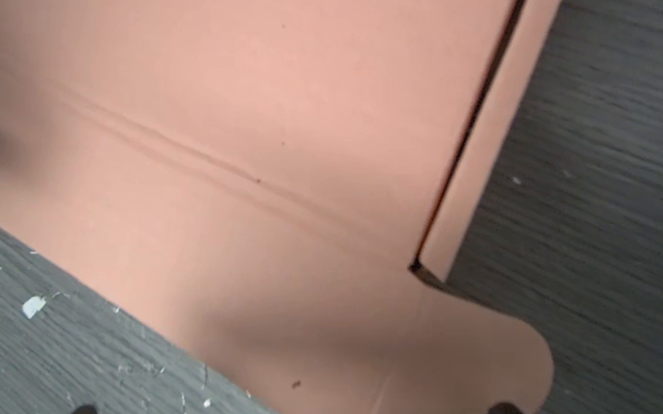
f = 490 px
Query: In three-dimensional space, how far apart are the point at <501, 235> and the point at <656, 165>, in m? Just the number.
Result: 0.039
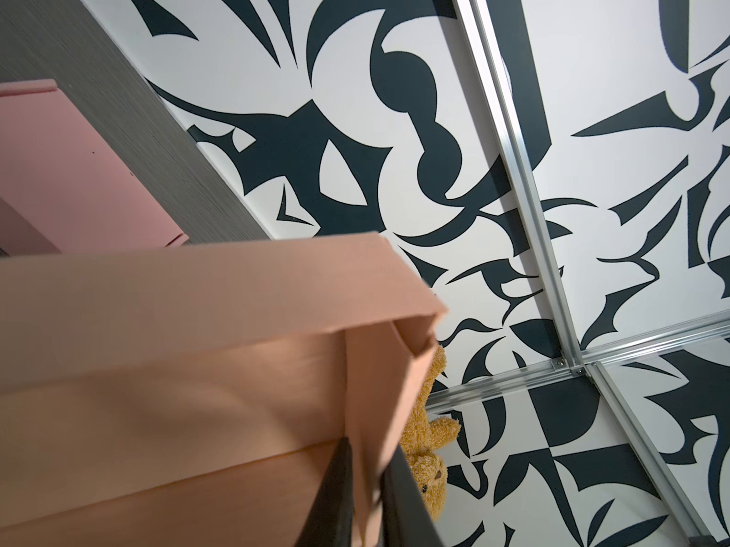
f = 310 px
Query: In three-dimensional space, how far apart are the point at <212, 219> and the point at <79, 272>, in m? Just the number.
Result: 0.410
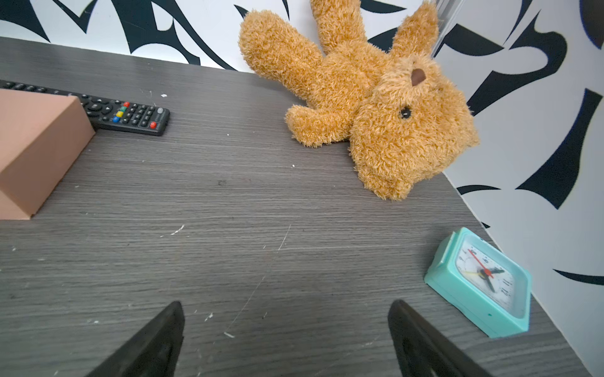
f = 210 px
Query: In three-dimensional space, how far apart are the point at <60, 47> and the point at <194, 185>, in m? Just the number.
Result: 0.360
